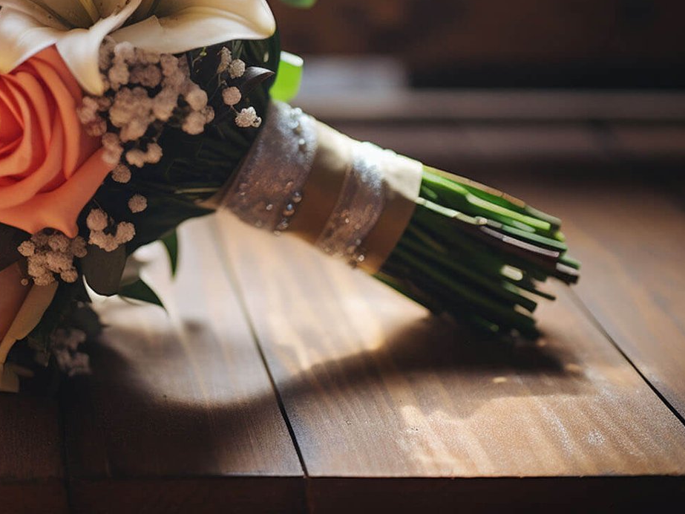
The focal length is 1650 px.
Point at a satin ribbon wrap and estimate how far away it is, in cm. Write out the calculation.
Location: (323, 188)
Edge pixels: (243, 159), (410, 217)
Span in the image = √((410 − 243)² + (217 − 159)²) = 177 px
Physical span ≈ 7.3 cm
Depth = focal length × physical span ÷ span in the image = 1650 × 7.3 ÷ 177 = 68.1 cm
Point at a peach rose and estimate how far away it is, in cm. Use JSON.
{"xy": [8, 137], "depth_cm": 58.2}
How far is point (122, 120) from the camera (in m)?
0.58
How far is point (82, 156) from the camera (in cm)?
59.4
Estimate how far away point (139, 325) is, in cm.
72.2
